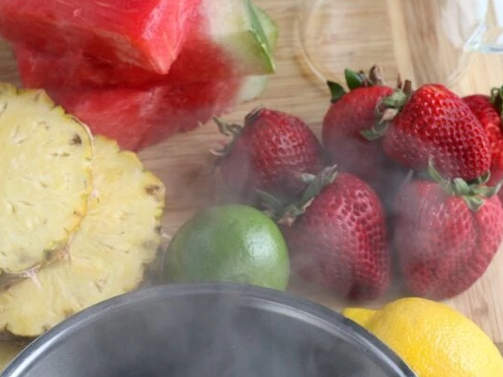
Query: The yellow lemon seen at [447, 363] is how far from the green lime seen at [228, 249]? (in centimeters) Tell me briefly.
Result: About 9.8 centimeters.
Query: How much is the width of the red strawberry seen at [446, 234]? (in centimeters) Tell me briefly.
Result: Close to 4.4 centimeters.
Query: What is the longest dimension of the green lime seen at [228, 249]? (in centimeters) Tell me briefly.
Result: Approximately 4.8 centimeters.
Query: I'd like to know the distance between the pineapple slice seen at [85, 261] and the red strawberry seen at [446, 234]. (in centimeters) Tell me briefly.
Result: Roughly 14.8 centimeters in a straight line.
